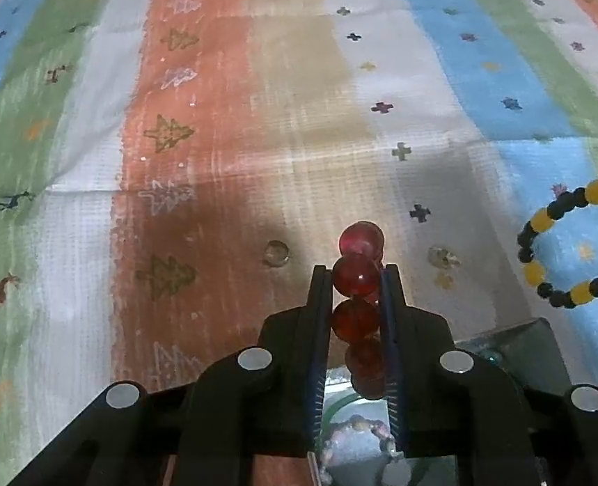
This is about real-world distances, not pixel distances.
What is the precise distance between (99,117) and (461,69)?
1.204 feet

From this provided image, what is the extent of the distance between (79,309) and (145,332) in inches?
2.09

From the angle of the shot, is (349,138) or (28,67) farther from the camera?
(28,67)

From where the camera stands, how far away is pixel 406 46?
0.413m

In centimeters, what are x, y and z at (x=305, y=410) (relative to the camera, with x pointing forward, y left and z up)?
(7.1, 0.0, -2.9)

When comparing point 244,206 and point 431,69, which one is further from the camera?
point 431,69

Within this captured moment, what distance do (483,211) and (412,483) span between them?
211 mm

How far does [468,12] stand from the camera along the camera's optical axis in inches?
18.09

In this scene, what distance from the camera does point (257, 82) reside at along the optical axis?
1.243 feet

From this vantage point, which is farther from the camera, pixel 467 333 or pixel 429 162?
pixel 429 162

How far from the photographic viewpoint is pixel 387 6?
45.1cm

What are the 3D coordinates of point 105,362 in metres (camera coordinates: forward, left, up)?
(0.249, 0.125, -0.080)

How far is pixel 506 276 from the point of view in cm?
28.9

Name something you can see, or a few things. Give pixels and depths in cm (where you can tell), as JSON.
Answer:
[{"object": "box", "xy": [542, 344], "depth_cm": 21.1}, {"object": "red bracelet", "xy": [358, 302]}]

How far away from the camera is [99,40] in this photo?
1.322 ft

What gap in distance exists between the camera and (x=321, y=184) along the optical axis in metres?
0.327

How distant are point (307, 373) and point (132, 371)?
20.7cm

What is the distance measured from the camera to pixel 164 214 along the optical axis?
1.007 feet
